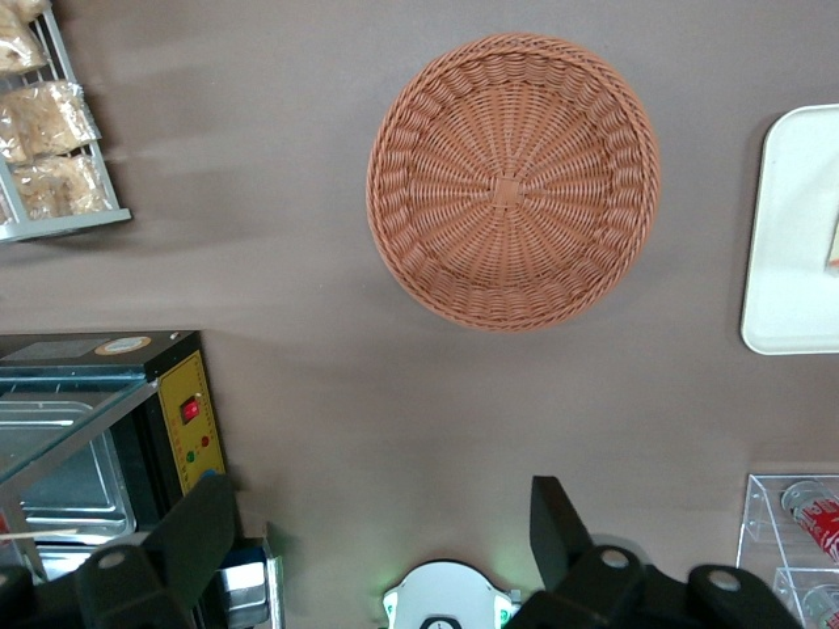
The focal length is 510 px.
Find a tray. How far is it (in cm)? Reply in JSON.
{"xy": [791, 308], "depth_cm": 57.0}
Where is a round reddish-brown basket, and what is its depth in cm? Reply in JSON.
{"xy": [514, 171], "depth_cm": 54.1}
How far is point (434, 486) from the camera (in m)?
0.698
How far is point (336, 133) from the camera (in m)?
0.567
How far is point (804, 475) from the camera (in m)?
0.634
